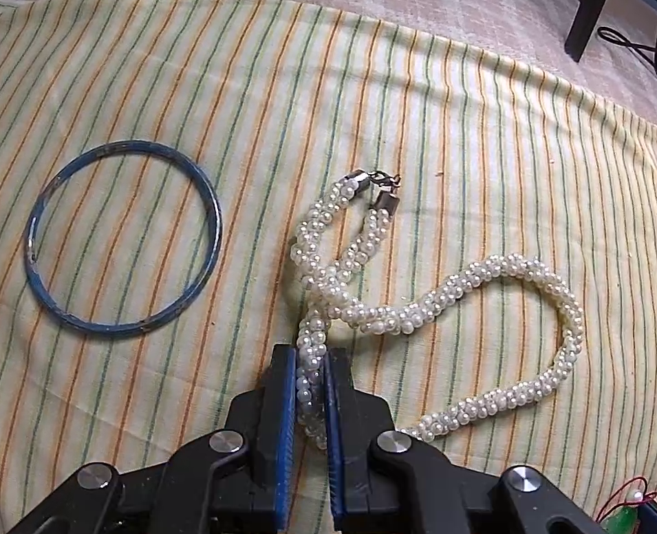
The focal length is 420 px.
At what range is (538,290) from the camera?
15.5 centimetres

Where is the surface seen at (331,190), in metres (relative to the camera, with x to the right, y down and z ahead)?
(0.001, -0.027, 0.147)

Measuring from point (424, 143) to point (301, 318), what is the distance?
0.09m

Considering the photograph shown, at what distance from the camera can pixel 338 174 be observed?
5.98 inches

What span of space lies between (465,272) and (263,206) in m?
0.07

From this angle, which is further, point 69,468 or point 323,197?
point 323,197

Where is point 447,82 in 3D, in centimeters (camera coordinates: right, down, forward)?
(5.7, -8.6, 18.1)

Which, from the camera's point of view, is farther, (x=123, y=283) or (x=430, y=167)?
(x=430, y=167)

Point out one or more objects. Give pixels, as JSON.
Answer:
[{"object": "pearl necklace", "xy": [511, 292]}]

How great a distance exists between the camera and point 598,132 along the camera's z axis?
0.648 feet

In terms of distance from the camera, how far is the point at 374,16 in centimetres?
19.0

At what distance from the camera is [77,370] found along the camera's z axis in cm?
11.1

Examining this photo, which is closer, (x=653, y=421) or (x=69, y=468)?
(x=69, y=468)

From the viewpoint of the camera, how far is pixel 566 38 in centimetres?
23.6

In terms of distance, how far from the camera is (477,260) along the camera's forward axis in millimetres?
153

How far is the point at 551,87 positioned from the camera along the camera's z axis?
194 millimetres

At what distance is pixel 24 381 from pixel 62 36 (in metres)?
0.15

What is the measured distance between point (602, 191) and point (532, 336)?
0.323ft
